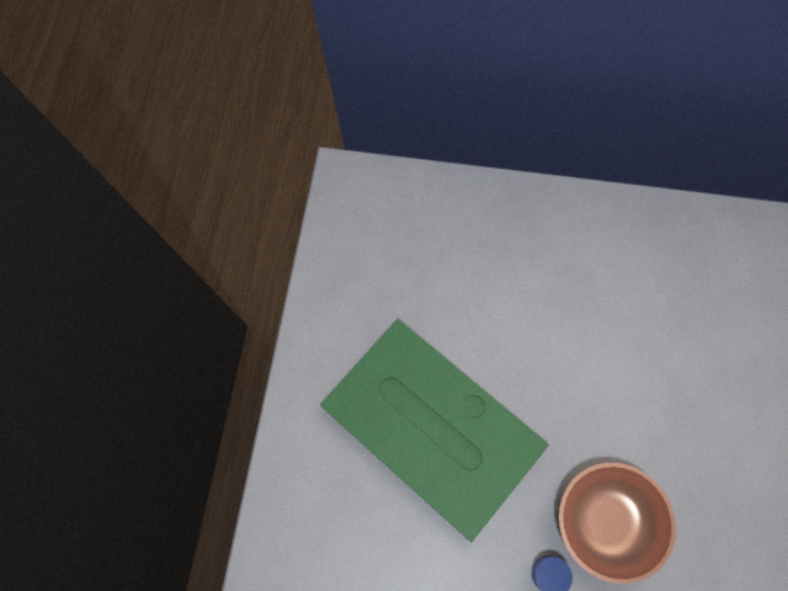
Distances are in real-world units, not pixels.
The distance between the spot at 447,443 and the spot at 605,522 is 5 in.
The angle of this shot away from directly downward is 18 degrees.
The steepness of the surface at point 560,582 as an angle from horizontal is 0 degrees.
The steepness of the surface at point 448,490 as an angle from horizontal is 0 degrees.
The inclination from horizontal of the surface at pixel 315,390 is 0 degrees.
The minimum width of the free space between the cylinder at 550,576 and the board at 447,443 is 2 in.
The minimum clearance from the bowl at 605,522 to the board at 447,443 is 1 in.
